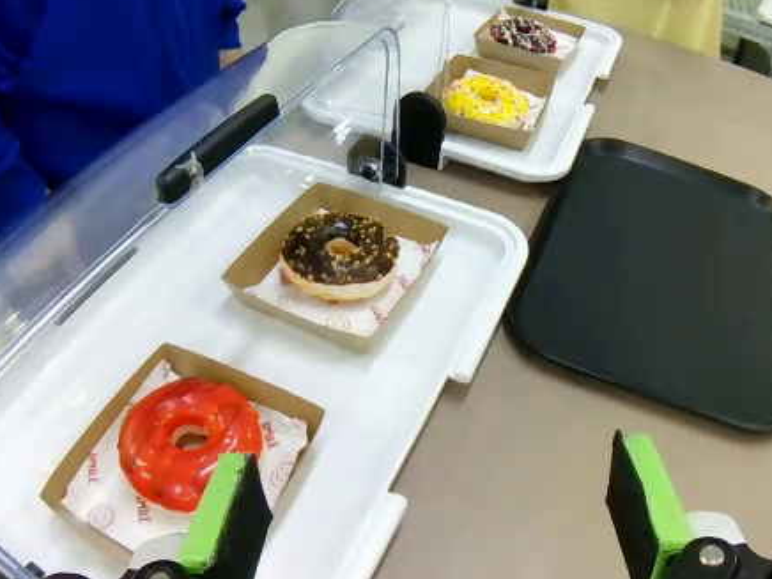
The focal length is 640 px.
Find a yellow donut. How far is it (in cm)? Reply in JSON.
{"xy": [491, 100], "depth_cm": 68.3}
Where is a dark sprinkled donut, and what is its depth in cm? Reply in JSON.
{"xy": [526, 34], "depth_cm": 82.1}
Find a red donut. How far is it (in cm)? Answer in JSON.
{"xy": [165, 471], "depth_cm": 35.3}
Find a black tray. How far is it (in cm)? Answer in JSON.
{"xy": [657, 289], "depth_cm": 53.0}
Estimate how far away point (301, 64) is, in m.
0.409
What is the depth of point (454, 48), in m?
0.815
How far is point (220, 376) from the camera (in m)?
0.415
